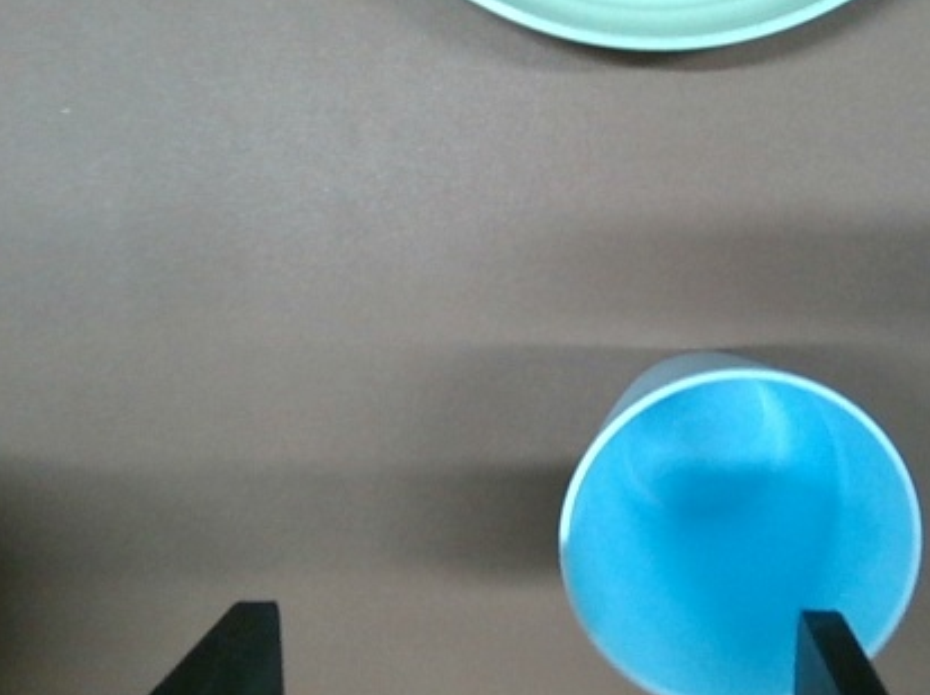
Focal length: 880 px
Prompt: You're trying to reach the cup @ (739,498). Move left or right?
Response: right

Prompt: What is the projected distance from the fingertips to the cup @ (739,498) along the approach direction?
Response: 104 millimeters

